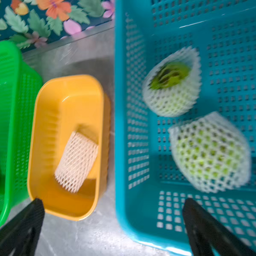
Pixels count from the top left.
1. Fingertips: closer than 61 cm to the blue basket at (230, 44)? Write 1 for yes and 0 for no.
1
